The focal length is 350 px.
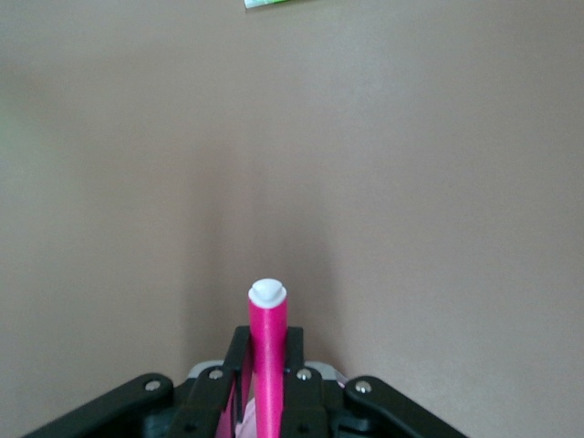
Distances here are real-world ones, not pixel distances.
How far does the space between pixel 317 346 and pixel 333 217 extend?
0.12 meters

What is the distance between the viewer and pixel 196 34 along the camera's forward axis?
44.2 cm

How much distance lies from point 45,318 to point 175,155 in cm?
20.7

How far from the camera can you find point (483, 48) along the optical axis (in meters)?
0.37

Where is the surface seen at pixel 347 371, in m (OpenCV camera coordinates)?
(0.044, 0.125, 0.290)

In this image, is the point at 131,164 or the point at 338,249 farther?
the point at 131,164

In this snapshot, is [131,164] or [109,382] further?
[131,164]

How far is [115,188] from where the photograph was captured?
382 mm

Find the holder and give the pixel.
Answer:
(244, 425)

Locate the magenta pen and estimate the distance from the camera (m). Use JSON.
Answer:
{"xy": [268, 347], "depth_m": 0.143}

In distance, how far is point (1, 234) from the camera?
15.05 inches

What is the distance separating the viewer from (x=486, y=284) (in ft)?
0.97

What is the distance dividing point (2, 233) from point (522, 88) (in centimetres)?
57.0

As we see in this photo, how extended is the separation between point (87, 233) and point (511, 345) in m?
0.41

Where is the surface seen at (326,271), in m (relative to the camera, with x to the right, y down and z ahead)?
(0.029, 0.046, 0.319)

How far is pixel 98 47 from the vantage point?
0.46 m

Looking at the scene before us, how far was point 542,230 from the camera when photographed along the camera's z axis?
0.999ft

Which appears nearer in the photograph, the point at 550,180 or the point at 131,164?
the point at 550,180

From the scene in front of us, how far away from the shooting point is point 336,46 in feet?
1.32
